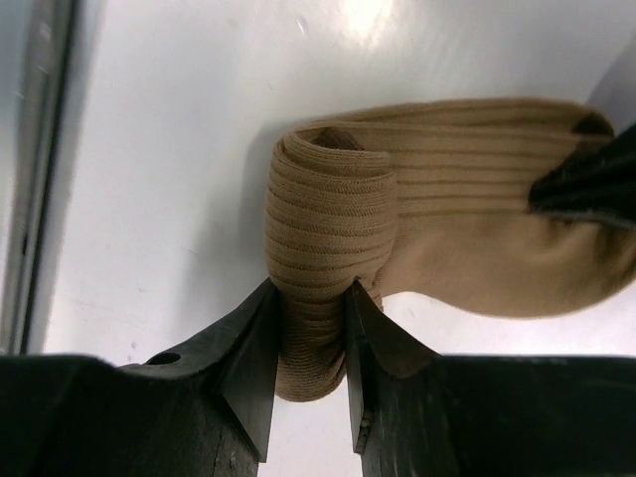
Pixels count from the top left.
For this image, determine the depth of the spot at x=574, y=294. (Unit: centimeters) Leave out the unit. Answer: 17.4
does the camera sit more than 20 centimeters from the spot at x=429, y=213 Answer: no
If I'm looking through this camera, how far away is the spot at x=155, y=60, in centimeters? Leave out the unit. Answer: 11.9
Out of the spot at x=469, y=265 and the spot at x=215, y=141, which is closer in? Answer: spot at x=215, y=141
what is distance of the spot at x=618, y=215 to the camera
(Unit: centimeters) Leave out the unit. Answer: 12.1
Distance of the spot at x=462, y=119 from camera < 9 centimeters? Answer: no
